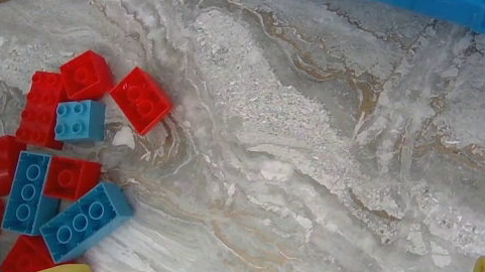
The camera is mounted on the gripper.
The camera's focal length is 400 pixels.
Question: If the longer blue lego near x=29, y=210 and the red lego near x=139, y=97 were accidentally swapped, on which side of the longer blue lego near x=29, y=210 would the red lego near x=139, y=97 then be, right or left?
Answer: Left.

Question: Swiping on a touchscreen showing this image from the red lego near x=139, y=97 straight over to the longer blue lego near x=29, y=210, would the swipe go left or right?
Answer: Left.

Question: Scanning the photo from top to bottom, do you reach the light blue lego near x=94, y=216 after the red lego near x=139, y=97?
Answer: Yes.

Question: Would panning the wrist camera slightly right bring the light blue lego near x=94, y=216 nearer the image centre?
Answer: No.

